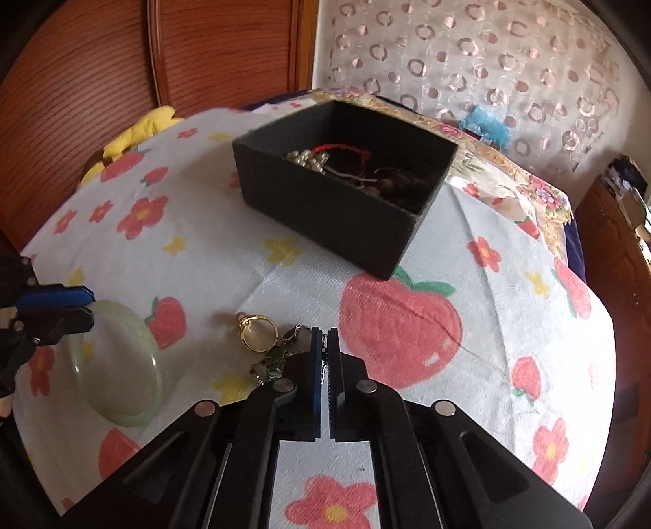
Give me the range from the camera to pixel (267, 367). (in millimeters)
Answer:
Around 117 millimeters
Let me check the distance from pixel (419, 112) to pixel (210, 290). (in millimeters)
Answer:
Around 2051 millimeters
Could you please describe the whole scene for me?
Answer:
A black gripper reaches toward a gold ring and a dark, chain-like piece of jewelry on a white cloth printed with strawberries and flowers. An open black box holding beads and a red cord sits further back, and a pale green bangle lies to the left. Behind them are wooden panels, a patterned light-coloured backdrop and some wooden furniture on the right.
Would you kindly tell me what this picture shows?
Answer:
It shows a black gripper near several pieces of jewelry and an open black box on a printed cloth.
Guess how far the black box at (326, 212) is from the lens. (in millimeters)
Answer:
Around 139 millimeters
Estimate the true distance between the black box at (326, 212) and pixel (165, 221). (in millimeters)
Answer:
Around 137 millimeters
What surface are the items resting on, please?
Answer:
They are on a white cloth printed with strawberries and flowers.
